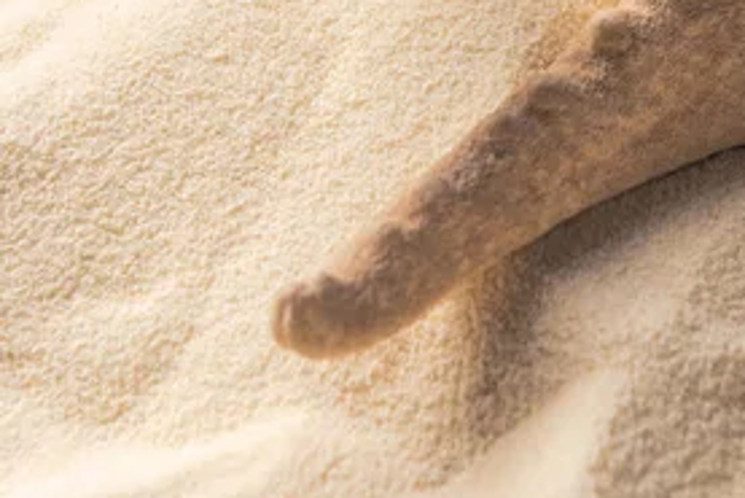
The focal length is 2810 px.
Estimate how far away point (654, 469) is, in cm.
33.8
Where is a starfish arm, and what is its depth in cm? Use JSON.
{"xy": [490, 197], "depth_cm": 34.2}
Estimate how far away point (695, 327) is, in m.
0.351
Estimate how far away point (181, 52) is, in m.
0.389
